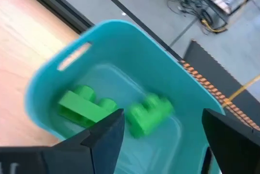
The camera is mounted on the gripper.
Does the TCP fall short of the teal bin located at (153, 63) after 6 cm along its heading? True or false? True.
